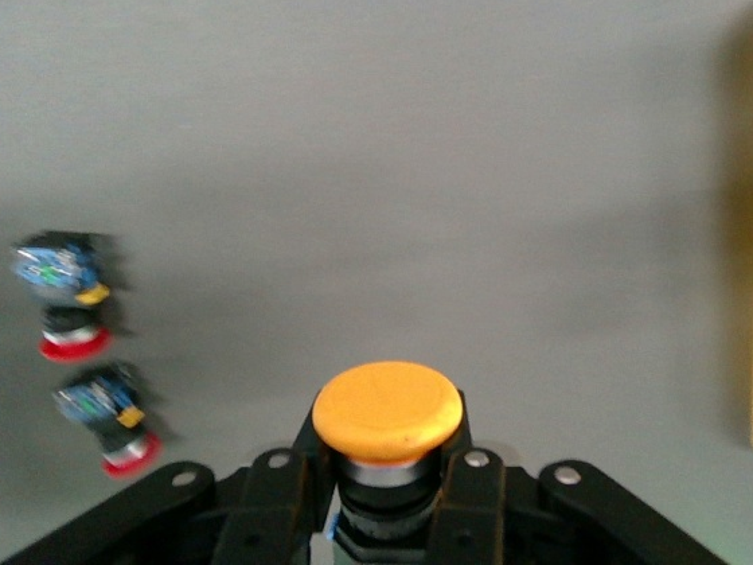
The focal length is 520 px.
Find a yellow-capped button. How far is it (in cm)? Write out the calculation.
Pixel: (387, 409)
Endpoints: (312, 412), (463, 412)
Apparent size = 463 − 312 = 151 px
Actual size ≈ 3.9 cm
Depth = focal length × actual size ÷ apparent size = 520 × 3.9 ÷ 151 = 13.4 cm
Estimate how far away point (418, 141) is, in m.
0.306
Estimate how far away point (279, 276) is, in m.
0.343
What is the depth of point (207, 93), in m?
0.296
